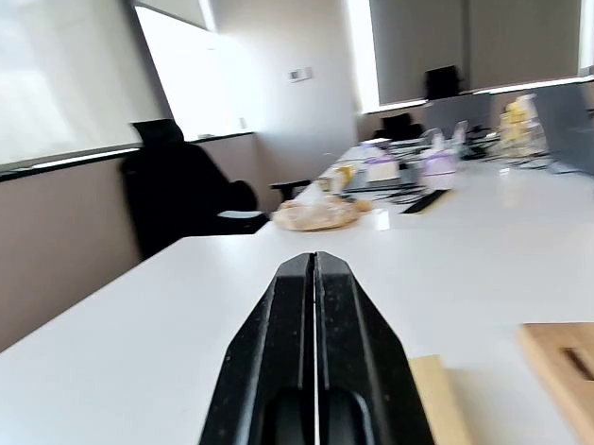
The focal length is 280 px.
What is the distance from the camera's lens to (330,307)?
6.5cm

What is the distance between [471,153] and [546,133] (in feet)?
0.769

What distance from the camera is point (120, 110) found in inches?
59.37

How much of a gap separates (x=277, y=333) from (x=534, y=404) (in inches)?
10.62

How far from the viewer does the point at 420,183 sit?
874 millimetres

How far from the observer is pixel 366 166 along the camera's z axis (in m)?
0.935

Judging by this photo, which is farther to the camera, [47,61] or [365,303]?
[47,61]

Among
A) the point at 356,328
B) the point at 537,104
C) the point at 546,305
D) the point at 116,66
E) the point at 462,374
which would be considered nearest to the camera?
the point at 356,328

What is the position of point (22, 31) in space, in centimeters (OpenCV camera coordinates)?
(-103.4, -71.7, 113.2)

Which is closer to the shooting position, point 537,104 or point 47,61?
point 537,104

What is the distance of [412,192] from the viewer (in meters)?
0.802

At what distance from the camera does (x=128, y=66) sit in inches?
62.24

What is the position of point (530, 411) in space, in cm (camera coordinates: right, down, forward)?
(18.0, 14.6, 20.5)

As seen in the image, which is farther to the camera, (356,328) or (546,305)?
(546,305)

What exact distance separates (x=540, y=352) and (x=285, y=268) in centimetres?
26.9

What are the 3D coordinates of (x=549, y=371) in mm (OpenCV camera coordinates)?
(197, 117, 209)

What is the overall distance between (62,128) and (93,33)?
52.4cm

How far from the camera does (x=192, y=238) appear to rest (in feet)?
2.392

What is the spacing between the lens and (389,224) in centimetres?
61.5

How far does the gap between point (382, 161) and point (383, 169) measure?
1.04 inches

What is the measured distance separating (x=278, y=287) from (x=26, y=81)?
1.566m

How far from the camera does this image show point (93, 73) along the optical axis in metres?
1.395

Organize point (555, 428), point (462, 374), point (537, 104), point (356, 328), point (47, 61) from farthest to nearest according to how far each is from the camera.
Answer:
point (47, 61)
point (537, 104)
point (462, 374)
point (555, 428)
point (356, 328)
